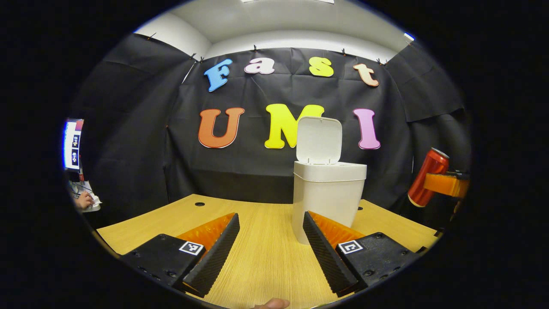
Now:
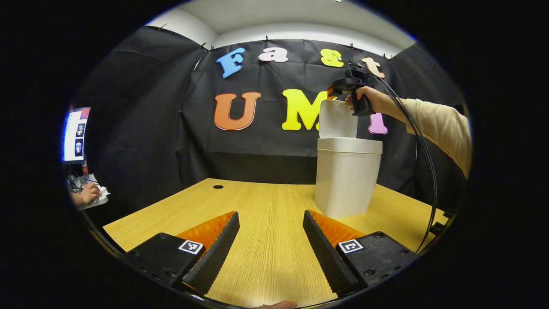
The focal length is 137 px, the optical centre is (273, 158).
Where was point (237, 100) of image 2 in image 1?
[221, 116]
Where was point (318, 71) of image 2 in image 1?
[306, 82]
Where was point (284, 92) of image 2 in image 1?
[267, 108]
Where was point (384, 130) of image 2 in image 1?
[376, 145]
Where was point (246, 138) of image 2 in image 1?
[229, 156]
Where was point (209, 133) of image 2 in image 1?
[193, 150]
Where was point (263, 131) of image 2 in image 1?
[246, 149]
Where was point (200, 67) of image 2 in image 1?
[188, 79]
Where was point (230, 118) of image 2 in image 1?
[213, 135]
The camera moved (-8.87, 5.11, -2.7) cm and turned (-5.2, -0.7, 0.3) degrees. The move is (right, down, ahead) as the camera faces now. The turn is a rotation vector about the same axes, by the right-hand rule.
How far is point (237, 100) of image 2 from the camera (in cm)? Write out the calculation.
In image 1: (221, 116)
Lens distortion: too large to triangulate
Depth ≈ 77.0 cm
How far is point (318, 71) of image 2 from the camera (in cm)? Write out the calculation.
In image 1: (306, 82)
Lens distortion: too large to triangulate
Depth ≈ 72.4 cm
